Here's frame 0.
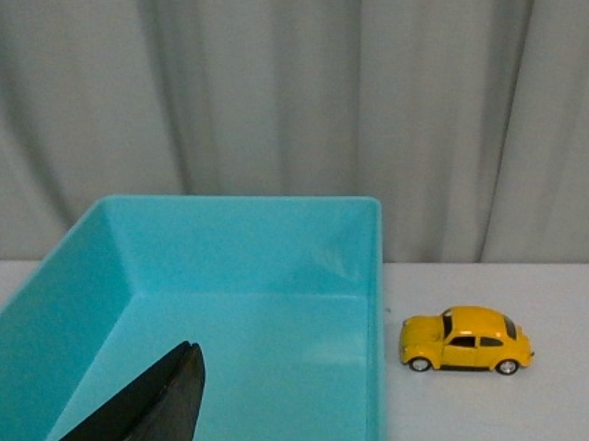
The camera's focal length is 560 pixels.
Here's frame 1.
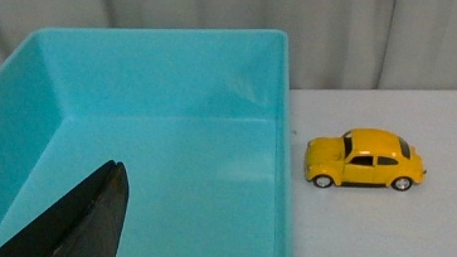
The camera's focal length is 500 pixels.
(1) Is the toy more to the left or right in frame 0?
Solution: right
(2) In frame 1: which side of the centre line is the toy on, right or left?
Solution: right
